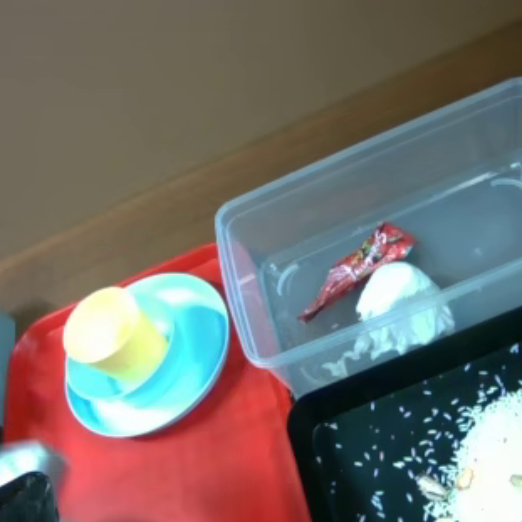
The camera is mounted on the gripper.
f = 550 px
The physical width of the small yellow plastic cup at 111,336 comes out to 9 centimeters.
The segment joining the small yellow plastic cup at 111,336 and the red tray at 185,494 has a length of 15 centimeters.
The z-distance from the camera to the red tray at 185,494 is 47 centimeters.
